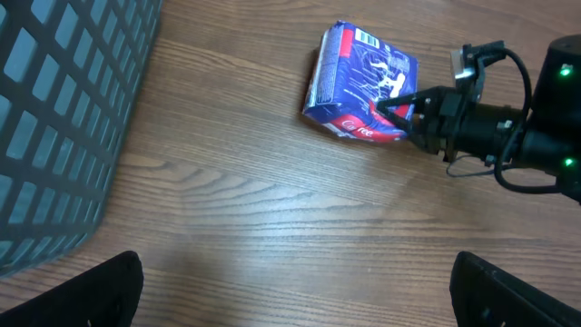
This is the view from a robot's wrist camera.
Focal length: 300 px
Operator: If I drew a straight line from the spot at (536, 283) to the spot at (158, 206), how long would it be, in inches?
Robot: 19.9 in.
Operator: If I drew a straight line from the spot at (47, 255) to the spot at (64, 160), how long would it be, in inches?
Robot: 3.0 in.
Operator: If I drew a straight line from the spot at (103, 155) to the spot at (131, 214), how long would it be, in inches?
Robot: 3.2 in.
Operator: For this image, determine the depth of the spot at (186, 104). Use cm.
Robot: 37.3 cm.
